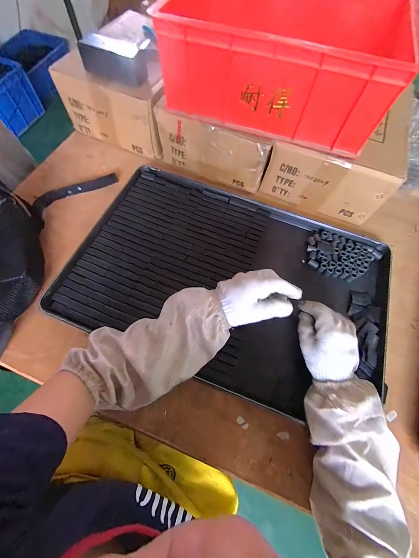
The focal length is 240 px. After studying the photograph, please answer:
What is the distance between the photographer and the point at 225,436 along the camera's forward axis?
0.37 meters

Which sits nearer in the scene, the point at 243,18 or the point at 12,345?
the point at 12,345

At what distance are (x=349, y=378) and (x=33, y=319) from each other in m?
0.51

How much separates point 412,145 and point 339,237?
1.170ft

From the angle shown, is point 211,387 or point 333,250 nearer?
point 211,387

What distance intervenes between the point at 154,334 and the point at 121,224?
0.27m

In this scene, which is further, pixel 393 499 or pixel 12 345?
pixel 12 345

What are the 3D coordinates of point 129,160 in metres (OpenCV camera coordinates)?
(-0.203, -0.301, 0.606)

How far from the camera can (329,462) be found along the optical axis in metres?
0.32

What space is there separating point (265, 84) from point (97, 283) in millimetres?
448

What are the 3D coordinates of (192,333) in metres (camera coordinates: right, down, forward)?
(-0.025, 0.080, 0.351)

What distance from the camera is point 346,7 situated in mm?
483

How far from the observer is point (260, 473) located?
353 millimetres

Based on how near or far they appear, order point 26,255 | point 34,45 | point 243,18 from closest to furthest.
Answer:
point 26,255
point 243,18
point 34,45

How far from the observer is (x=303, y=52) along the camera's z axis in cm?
35.1

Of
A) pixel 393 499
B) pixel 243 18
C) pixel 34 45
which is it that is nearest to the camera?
pixel 393 499

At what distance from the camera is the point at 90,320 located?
1.449 feet

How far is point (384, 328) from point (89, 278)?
1.796 feet

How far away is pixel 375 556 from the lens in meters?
0.26

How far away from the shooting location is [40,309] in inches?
16.47

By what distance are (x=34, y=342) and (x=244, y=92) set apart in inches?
21.98

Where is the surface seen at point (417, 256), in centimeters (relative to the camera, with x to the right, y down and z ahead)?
(47.1, -5.1, 54.1)

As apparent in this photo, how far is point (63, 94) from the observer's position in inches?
21.86
